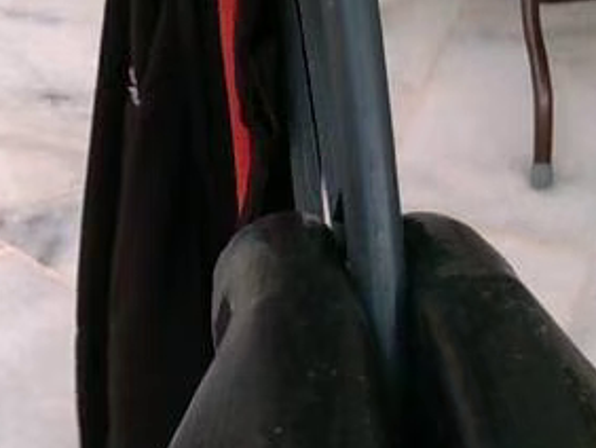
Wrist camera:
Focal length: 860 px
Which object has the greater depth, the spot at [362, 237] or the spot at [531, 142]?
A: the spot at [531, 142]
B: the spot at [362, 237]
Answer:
A: the spot at [531, 142]
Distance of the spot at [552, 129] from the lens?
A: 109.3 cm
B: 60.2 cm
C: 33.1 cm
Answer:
A: 109.3 cm
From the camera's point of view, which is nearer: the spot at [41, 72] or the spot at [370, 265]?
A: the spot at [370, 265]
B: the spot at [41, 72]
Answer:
A: the spot at [370, 265]
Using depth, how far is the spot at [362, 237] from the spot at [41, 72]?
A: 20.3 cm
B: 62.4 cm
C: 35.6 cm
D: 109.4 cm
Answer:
D: 109.4 cm
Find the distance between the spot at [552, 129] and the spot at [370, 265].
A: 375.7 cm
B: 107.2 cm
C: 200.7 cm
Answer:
B: 107.2 cm
